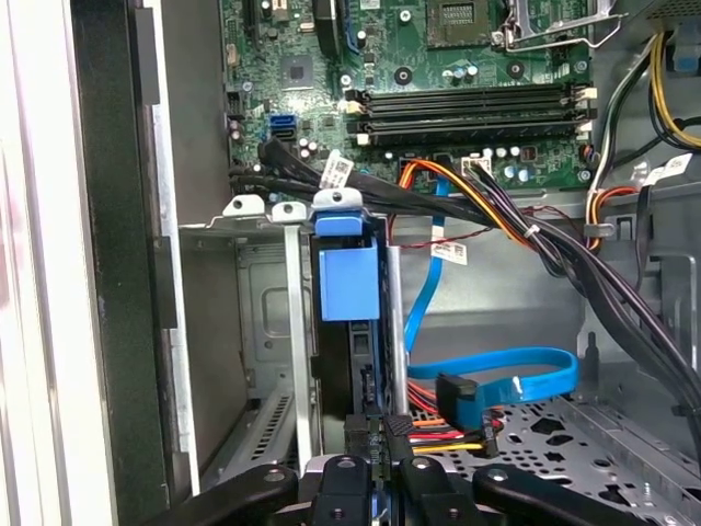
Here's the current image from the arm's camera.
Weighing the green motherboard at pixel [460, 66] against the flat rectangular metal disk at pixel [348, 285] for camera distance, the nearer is the flat rectangular metal disk.
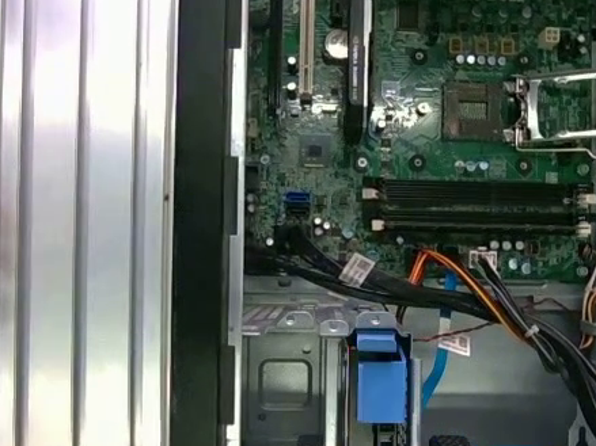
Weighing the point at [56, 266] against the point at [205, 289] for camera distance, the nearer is the point at [205, 289].
